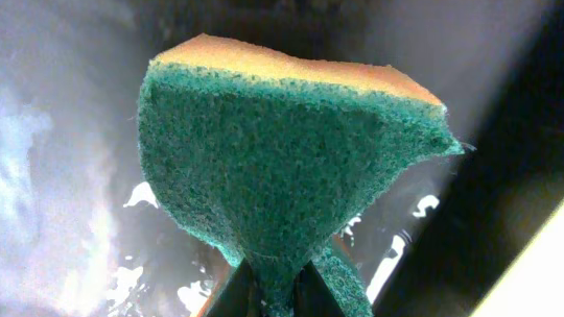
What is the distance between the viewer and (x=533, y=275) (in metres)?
0.17

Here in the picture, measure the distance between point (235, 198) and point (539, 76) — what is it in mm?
104

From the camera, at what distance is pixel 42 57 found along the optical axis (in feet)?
0.34

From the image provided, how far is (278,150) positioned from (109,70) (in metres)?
0.07

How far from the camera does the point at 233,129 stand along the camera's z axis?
0.07 m

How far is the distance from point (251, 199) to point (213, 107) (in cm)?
2.2

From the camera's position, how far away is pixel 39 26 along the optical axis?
0.328 ft

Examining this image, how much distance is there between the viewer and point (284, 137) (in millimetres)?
73

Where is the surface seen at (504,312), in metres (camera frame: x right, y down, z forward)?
(0.117, 0.081, 0.179)

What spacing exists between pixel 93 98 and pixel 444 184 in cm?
13.3

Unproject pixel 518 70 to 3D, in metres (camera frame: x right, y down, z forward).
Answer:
(0.078, -0.029, 0.112)

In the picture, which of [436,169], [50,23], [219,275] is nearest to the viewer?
[50,23]

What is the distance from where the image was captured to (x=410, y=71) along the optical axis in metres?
0.12

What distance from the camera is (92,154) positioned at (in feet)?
0.40

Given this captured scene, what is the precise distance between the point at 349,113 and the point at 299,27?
0.158 feet

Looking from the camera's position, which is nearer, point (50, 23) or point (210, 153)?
point (210, 153)

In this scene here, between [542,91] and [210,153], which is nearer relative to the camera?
[210,153]

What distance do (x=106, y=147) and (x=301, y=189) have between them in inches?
3.24

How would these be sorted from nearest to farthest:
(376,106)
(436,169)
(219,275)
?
1. (376,106)
2. (436,169)
3. (219,275)

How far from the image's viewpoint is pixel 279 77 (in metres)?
0.07

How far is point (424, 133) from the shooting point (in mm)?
72

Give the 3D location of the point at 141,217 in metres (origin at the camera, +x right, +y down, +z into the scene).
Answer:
(-0.057, 0.024, 0.137)

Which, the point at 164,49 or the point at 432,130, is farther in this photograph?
the point at 164,49
